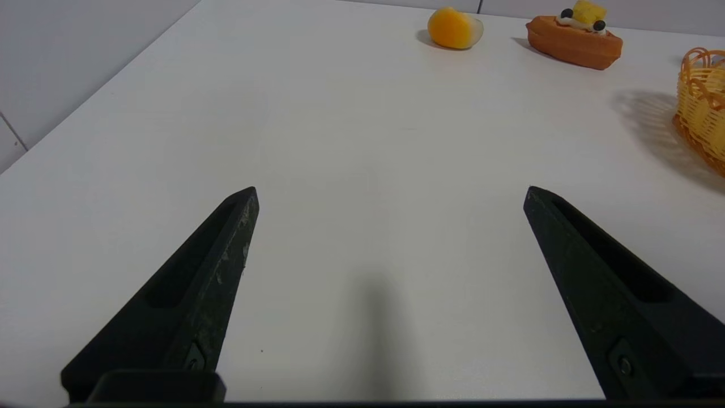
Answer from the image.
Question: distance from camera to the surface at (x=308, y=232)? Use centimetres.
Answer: 27.0 cm

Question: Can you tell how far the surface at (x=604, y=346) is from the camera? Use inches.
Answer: 3.7 in

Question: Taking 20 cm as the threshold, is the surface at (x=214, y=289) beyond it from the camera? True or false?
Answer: false

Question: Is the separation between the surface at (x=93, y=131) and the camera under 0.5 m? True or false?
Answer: true

